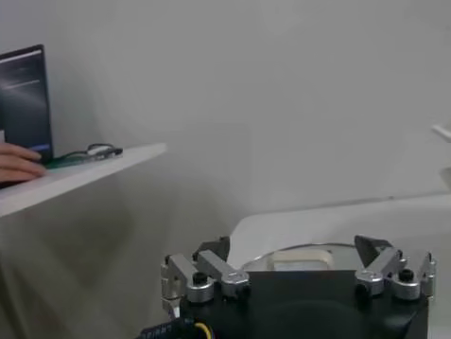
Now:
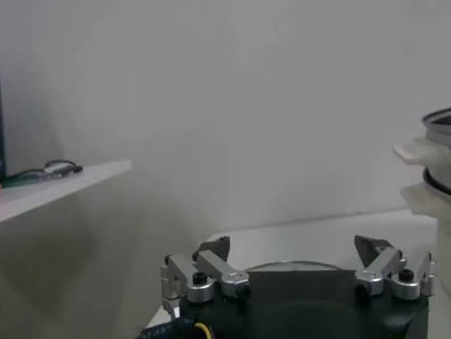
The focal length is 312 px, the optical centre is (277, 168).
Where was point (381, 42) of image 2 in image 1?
[418, 19]
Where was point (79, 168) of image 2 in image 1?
[119, 150]
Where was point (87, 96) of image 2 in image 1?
[124, 81]
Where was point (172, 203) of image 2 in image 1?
[205, 185]
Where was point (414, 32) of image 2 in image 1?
out of view
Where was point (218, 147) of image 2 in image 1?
[250, 130]
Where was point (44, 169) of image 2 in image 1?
[87, 151]
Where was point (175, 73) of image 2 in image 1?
[207, 57]
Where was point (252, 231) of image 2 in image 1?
[283, 214]
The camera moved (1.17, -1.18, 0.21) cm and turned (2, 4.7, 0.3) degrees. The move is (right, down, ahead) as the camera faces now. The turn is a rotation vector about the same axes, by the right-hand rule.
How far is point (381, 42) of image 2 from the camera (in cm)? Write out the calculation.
In image 1: (418, 19)
Lens distortion: small
With the camera's turn undone = (418, 19) rotated by (-2, -4.7, -0.3) degrees = (386, 36)
Parallax in y = 36 - 42 = -6 px, too small to triangulate
Depth: about 60.9 cm
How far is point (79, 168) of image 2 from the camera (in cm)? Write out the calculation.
In image 1: (119, 150)
Lens distortion: small
With the camera's turn undone = (119, 150) rotated by (-2, -4.7, -0.3) degrees = (86, 161)
Parallax in x = 86 - 79 = 7 px, too small to triangulate
Depth: about 56.9 cm
